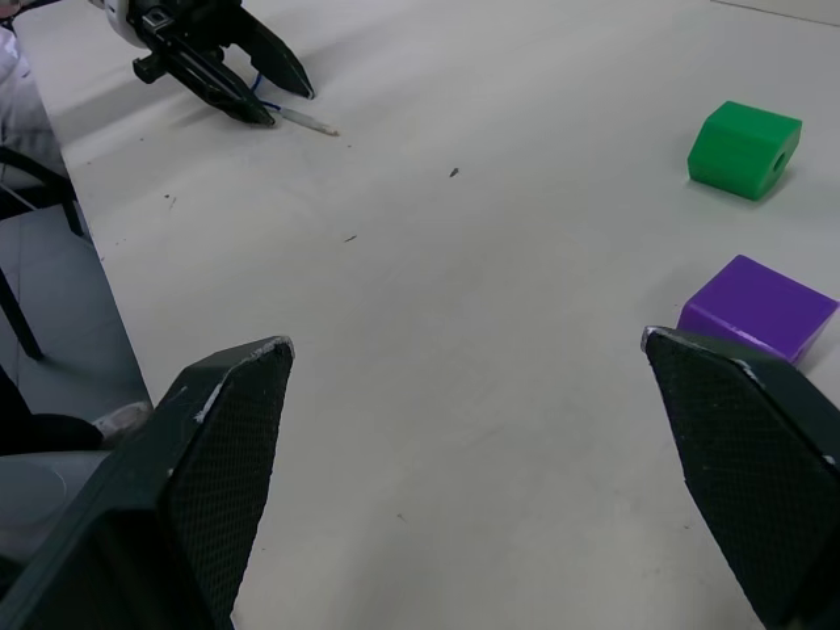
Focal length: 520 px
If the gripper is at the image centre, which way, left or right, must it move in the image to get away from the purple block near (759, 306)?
Left.

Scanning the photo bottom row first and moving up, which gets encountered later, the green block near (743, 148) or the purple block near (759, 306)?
The green block.

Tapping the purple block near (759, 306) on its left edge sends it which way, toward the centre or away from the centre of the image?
Away from the centre.

